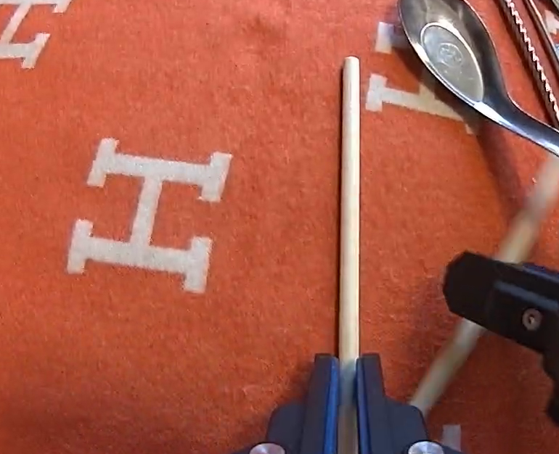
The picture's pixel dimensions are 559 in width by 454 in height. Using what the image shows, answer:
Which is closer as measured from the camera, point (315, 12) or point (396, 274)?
point (396, 274)

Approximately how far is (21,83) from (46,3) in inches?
1.62

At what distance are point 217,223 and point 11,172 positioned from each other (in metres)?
0.08

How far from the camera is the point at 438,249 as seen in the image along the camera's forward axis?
0.14 metres

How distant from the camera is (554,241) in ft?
0.48

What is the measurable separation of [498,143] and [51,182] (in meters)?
0.16

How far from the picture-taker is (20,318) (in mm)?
123

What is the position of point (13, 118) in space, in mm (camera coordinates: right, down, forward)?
(-100, -40, 141)

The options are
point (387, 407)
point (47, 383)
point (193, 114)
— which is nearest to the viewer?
point (387, 407)

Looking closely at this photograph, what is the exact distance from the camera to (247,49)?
6.14 inches

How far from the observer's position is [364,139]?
15.0 centimetres

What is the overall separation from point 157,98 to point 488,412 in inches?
6.13

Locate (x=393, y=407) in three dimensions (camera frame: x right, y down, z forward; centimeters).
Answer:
(2.5, 4.1, 9.3)

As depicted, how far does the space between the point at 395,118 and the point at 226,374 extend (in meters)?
0.10

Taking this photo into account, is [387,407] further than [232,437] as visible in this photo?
No

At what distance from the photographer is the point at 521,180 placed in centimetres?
15.3

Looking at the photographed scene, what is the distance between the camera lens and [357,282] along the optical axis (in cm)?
13.3

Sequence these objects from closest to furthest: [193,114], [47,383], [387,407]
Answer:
[387,407] → [47,383] → [193,114]

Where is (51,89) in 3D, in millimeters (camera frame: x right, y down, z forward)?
(-86, -51, 145)

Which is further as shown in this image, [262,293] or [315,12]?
[315,12]

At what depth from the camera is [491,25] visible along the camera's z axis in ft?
0.57

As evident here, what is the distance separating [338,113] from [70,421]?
0.442ft

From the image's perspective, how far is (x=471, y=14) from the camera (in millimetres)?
162
